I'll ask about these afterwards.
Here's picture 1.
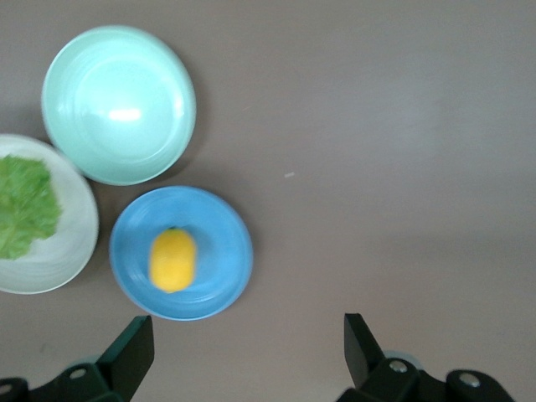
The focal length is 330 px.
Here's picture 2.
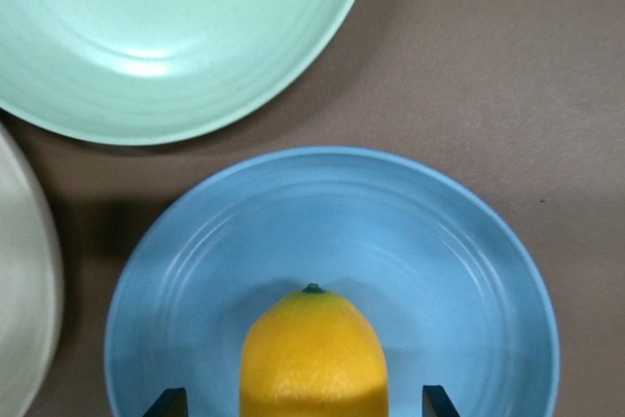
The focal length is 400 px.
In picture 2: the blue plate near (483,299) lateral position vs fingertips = 8.0 cm right
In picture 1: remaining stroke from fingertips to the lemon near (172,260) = 25.3 cm
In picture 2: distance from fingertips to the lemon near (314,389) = 2.8 cm
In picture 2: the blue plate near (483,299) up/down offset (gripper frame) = 3.5 cm up
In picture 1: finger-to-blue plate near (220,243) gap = 31.0 cm
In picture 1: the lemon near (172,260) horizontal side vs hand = Left
